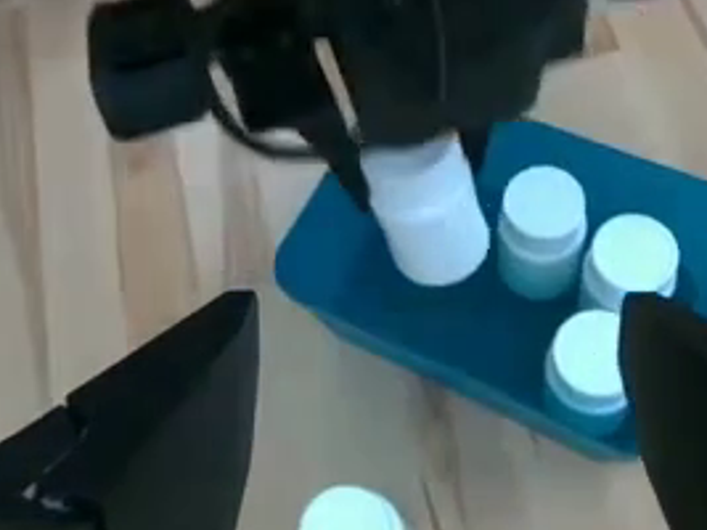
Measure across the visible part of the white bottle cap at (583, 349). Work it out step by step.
Real size ≈ 3.9 cm
Endpoints: (580, 314), (589, 411)
Size in the image = √((589 - 580)² + (411 - 314)²) = 97 px
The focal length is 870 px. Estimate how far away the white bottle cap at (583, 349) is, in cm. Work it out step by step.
Distance = focal length · real size / size in the image = 870 · 3.9 / 97 = 35.0 cm
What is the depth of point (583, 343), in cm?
34.7
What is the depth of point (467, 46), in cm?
20.4
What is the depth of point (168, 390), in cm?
7.6
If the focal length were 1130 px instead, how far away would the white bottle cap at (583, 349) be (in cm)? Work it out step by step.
Distance = focal length · real size / size in the image = 1130 · 3.9 / 97 = 45.4 cm
